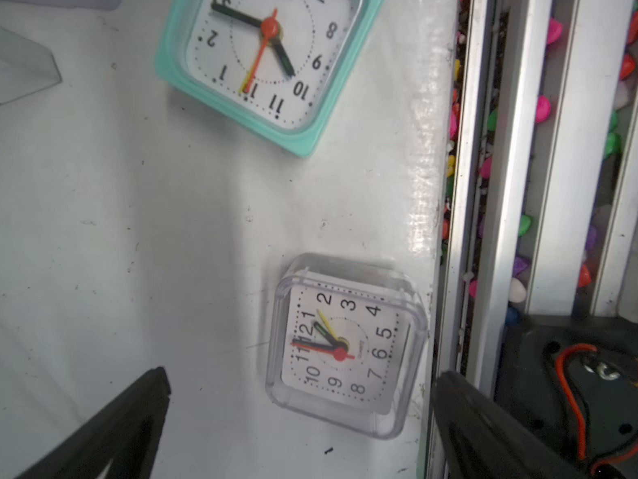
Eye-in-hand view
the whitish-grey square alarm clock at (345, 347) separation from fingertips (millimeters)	35
